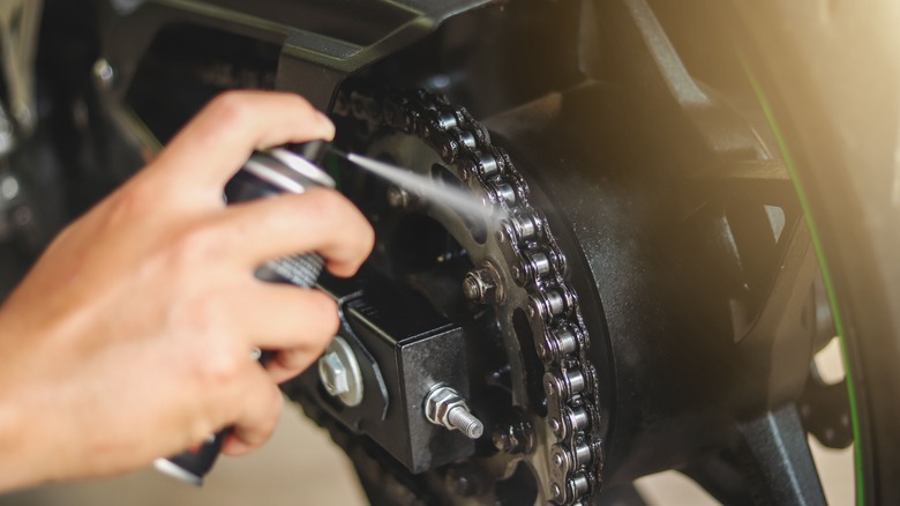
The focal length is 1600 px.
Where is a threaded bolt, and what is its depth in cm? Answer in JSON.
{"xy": [451, 411], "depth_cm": 63.1}
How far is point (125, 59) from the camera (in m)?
0.86
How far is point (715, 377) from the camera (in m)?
0.65
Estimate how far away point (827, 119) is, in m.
0.50
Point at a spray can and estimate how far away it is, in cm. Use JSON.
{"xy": [279, 270], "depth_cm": 55.8}
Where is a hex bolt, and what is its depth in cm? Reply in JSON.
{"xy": [340, 373], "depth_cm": 67.1}
